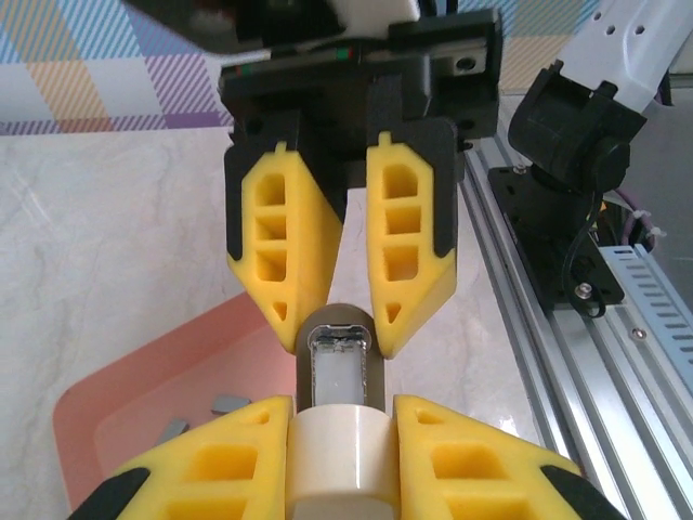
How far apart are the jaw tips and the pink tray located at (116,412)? around 28.7 cm
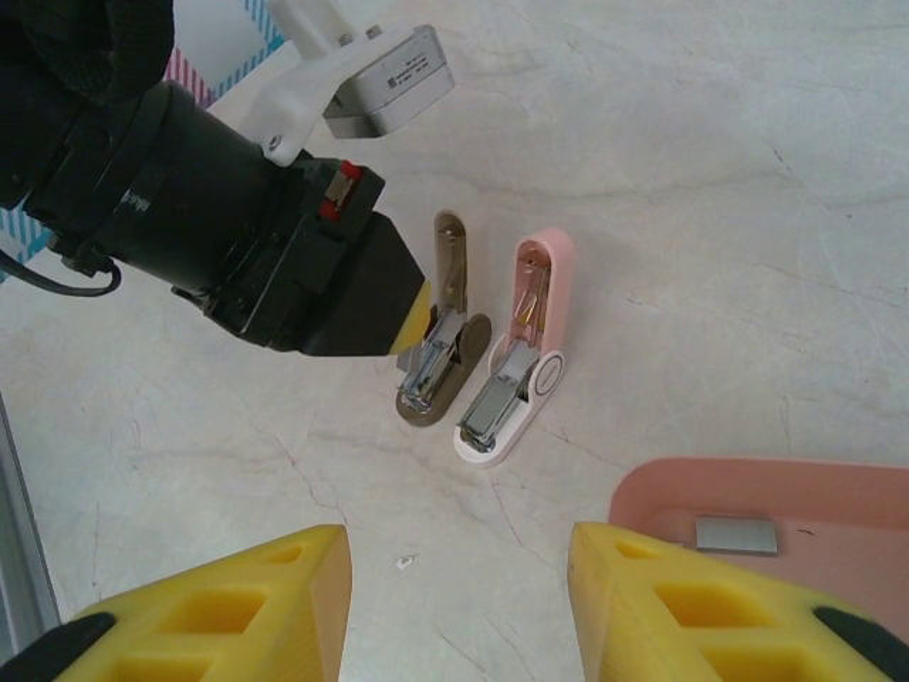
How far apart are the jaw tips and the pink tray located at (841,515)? around 17.3 cm
